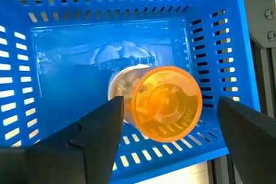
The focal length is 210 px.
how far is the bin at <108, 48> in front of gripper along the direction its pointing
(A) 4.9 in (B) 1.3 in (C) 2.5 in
(C) 2.5 in
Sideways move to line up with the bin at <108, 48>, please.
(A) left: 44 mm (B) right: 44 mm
(A) left: 44 mm
